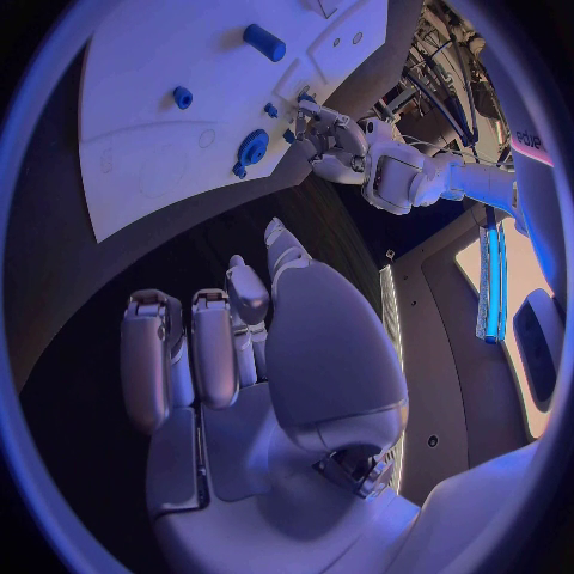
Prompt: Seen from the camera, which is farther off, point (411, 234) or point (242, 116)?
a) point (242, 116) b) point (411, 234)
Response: b

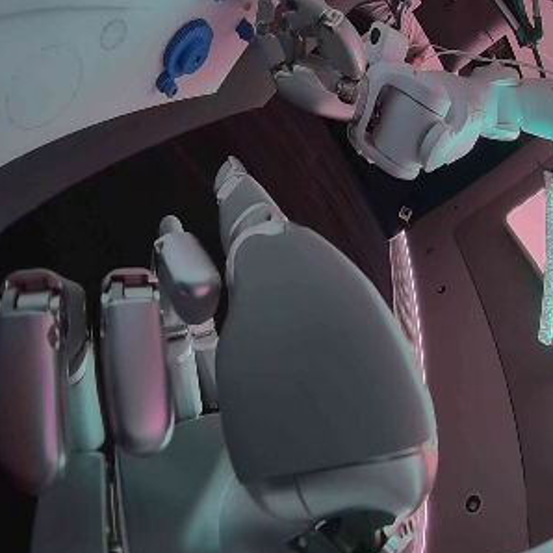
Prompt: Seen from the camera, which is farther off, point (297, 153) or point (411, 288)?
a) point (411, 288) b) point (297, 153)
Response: a

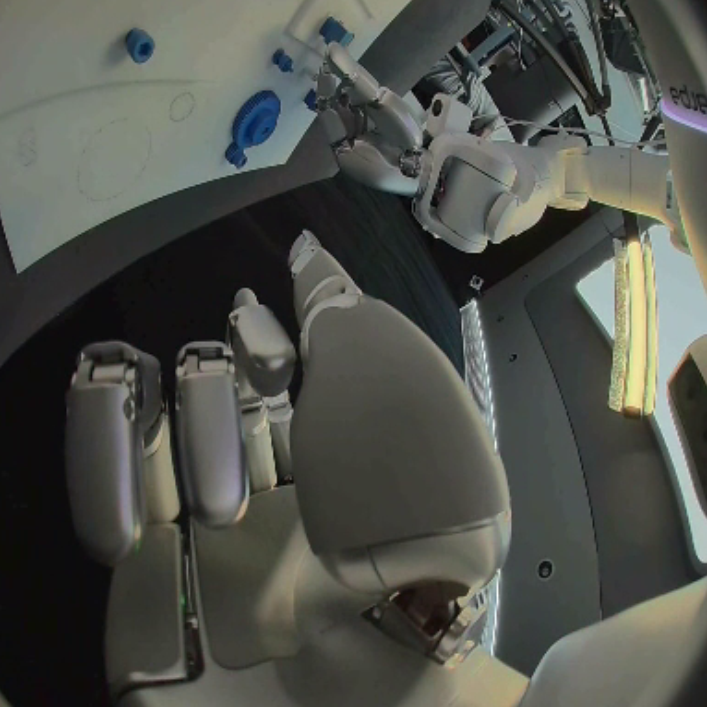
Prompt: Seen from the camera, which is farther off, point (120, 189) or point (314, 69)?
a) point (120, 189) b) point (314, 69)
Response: b

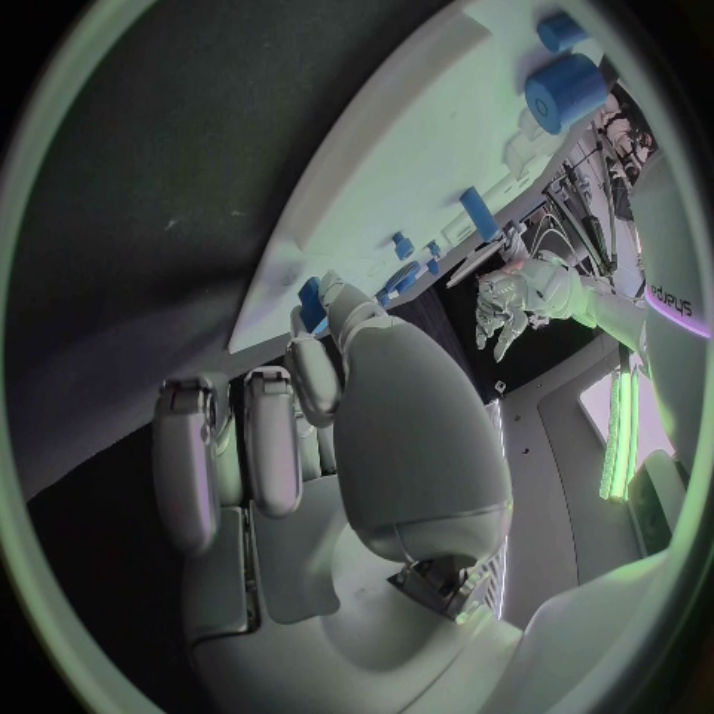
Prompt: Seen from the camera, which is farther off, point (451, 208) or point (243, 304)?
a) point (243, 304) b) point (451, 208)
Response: b

